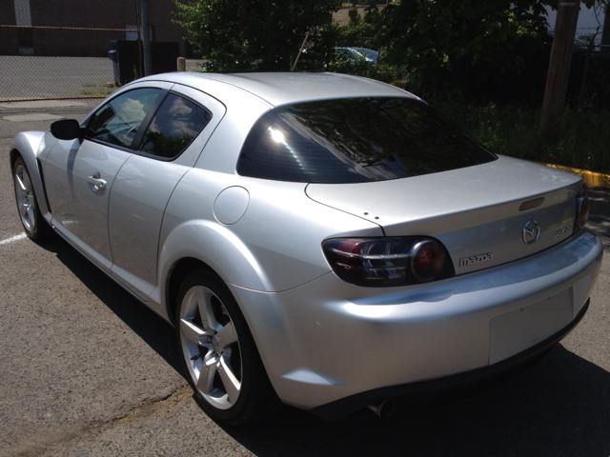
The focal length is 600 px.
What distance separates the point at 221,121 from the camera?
3.09 meters

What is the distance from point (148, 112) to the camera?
3656mm

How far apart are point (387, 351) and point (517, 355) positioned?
2.13 feet

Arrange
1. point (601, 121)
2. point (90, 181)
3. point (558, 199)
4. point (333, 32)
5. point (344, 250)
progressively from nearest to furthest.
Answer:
point (344, 250) < point (558, 199) < point (90, 181) < point (601, 121) < point (333, 32)

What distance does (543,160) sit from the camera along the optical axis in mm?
8297

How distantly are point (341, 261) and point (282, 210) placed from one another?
39 centimetres

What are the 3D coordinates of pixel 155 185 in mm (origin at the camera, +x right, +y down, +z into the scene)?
(-808, -235, 3238)

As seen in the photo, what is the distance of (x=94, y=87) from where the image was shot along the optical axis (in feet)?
62.7

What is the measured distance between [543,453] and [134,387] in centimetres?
206

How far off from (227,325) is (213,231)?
1.41 ft

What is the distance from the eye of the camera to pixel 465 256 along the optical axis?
2.40 meters

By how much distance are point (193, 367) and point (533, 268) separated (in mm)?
1717

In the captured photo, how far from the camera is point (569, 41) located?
850 cm

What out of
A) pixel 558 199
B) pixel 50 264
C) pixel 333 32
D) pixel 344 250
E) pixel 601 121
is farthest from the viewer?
pixel 333 32

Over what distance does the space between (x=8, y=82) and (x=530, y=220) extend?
2169 centimetres

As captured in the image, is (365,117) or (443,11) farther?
(443,11)

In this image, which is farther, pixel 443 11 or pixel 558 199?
pixel 443 11

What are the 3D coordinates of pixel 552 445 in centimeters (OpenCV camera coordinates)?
(114, 100, 276)

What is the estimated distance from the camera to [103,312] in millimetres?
4070

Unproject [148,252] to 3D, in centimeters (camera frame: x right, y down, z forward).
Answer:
(-86, 13, 329)

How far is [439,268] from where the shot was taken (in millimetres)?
2344

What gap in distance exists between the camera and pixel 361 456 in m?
2.68
